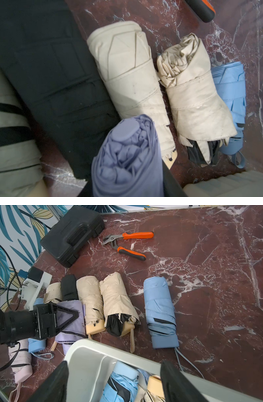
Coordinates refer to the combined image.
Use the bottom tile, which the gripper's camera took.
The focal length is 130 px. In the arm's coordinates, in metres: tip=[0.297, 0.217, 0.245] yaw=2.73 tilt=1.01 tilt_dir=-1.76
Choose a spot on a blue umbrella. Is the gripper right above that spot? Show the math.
Blue umbrella: pixel (119, 389)
Going straight down, the gripper lands at: (137, 369)
Gap right in the image: about -0.054 m
Gap up in the image: about -0.031 m
Image right, in the arm's axes = (cos(yaw), sin(yaw)) = (cos(2.73), sin(2.73)) = (-0.916, 0.400)
Image up, in the arm's axes = (-sin(yaw), cos(yaw)) = (-0.400, -0.916)
Move = gap right * image right + gap up * image up = -0.054 * (-0.916, 0.400) + (-0.031) * (-0.400, -0.916) = (0.062, 0.007) m
New position = tip + move = (0.297, 0.217) + (0.062, 0.007) = (0.359, 0.224) m
Length of the move = sqrt(0.062^2 + 0.007^2) = 0.062 m
Lined up (within 0.02 m)? 0.062 >= 0.02, so no
